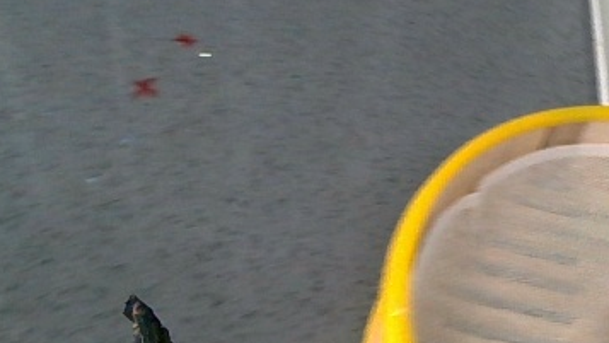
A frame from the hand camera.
Is the steamer basket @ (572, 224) positioned less than 8cm from the arm's fingertips? Answer yes or no. no
